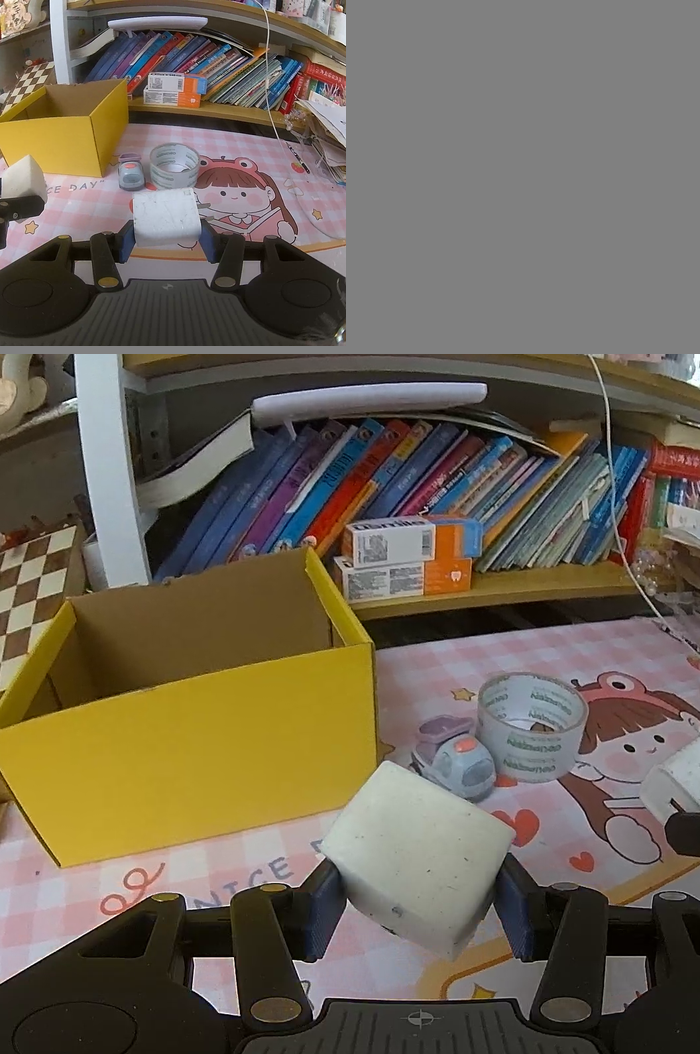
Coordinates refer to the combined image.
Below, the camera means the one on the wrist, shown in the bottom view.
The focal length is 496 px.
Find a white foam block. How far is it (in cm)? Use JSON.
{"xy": [419, 858], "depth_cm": 13.7}
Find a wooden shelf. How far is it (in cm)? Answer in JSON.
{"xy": [554, 587], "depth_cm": 57.3}
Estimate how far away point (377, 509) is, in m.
0.503
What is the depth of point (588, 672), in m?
0.483
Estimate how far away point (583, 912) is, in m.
0.090
